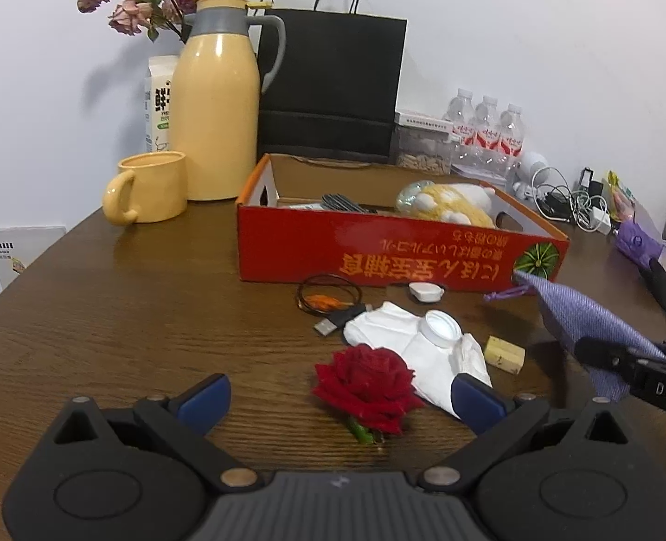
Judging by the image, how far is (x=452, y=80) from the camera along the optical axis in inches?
25.13

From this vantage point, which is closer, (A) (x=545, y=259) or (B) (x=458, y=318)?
(B) (x=458, y=318)

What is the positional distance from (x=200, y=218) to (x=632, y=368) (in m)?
0.46

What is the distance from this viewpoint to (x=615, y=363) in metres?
0.16

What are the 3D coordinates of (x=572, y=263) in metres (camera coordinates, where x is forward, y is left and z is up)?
(0.444, -0.369, 0.017)

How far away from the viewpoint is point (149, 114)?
0.49 meters

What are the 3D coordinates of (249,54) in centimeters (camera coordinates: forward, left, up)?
(42.5, 12.3, 31.6)

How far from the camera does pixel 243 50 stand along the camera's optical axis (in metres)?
0.41

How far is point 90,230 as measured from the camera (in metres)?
0.38

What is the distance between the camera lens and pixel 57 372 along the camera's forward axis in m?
0.18

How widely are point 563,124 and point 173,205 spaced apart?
872 mm

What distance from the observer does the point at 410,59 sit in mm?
617

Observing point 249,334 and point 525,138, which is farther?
point 525,138

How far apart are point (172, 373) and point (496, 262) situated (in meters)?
0.29

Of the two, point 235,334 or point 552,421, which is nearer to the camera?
point 552,421

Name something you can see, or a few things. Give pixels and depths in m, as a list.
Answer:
- red rose [366,385]: 0.168 m

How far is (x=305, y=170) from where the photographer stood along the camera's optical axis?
474 mm

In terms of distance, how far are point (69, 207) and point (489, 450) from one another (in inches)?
39.90
